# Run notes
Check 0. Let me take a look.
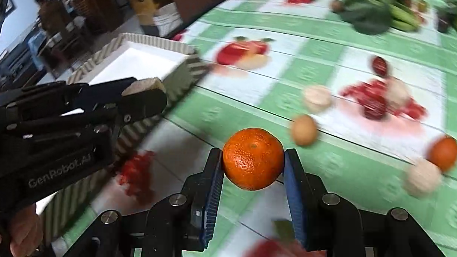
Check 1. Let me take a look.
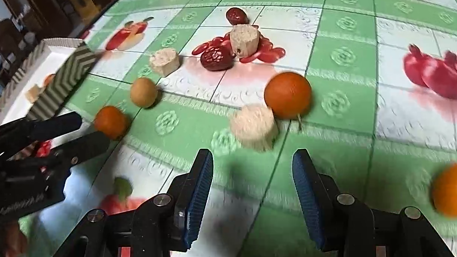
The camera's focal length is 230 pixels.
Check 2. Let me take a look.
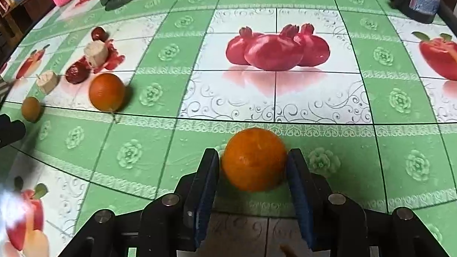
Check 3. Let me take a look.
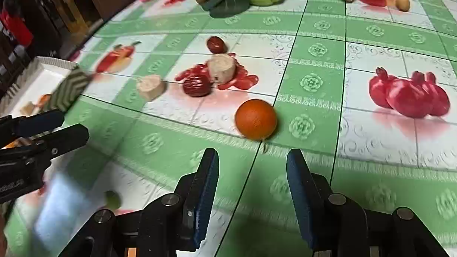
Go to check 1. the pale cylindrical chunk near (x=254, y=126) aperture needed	27 millimetres
